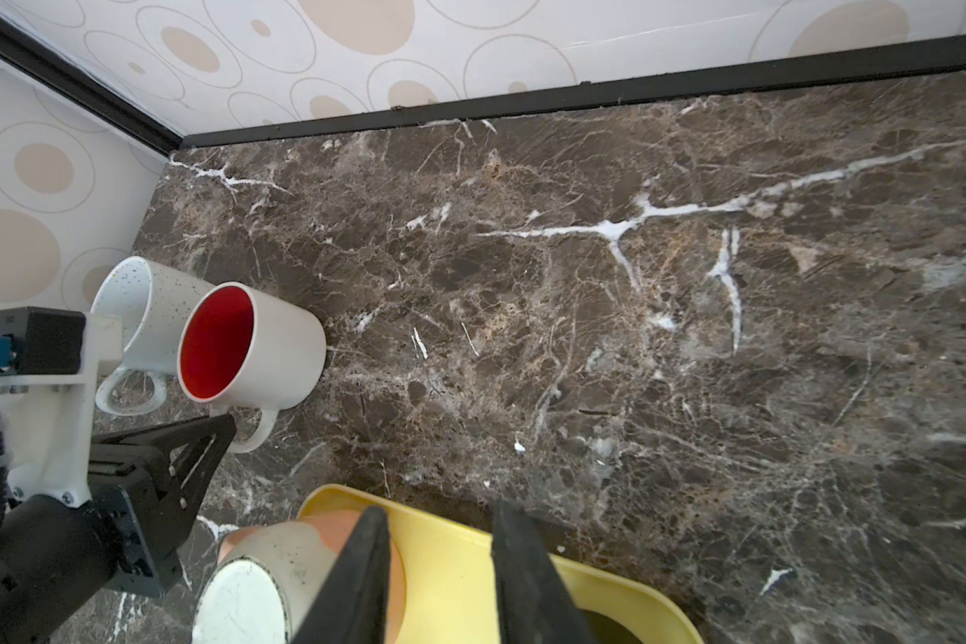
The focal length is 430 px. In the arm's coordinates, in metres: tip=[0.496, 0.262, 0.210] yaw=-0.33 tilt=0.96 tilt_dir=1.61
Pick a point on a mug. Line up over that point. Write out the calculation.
Mug: at (147, 318)
Going straight down, the gripper lands at: (586, 491)
Offset right in the picture ~ -0.313 m
Offset up in the picture ~ 0.121 m
Picture right, in the arm's axes = (cos(yaw), sin(yaw)) = (cos(-0.33), sin(-0.33)) = (0.946, -0.324)
Picture up, in the arm's axes = (-sin(yaw), cos(yaw)) = (0.324, 0.946)
Move = offset right * picture right + offset up * picture up = -0.313 * (0.946, -0.324) + 0.121 * (0.324, 0.946) = (-0.257, 0.216) m
New position = tip + move = (0.496, 0.262) + (-0.257, 0.216) = (0.239, 0.478) m
Length of the move = sqrt((-0.257)**2 + 0.216**2) = 0.336 m
Already lined up (within 0.02 m)? 0.336 >= 0.02, so no
